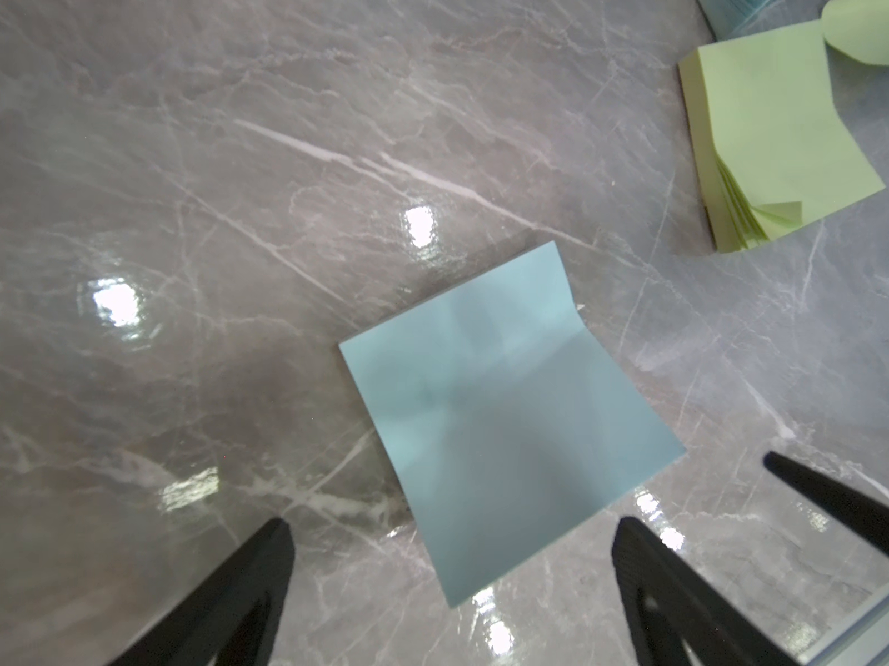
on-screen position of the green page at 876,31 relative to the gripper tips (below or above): above
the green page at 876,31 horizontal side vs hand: right
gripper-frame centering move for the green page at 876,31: right 21.2cm, up 12.8cm
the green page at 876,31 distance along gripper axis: 16.7cm
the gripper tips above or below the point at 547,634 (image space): above
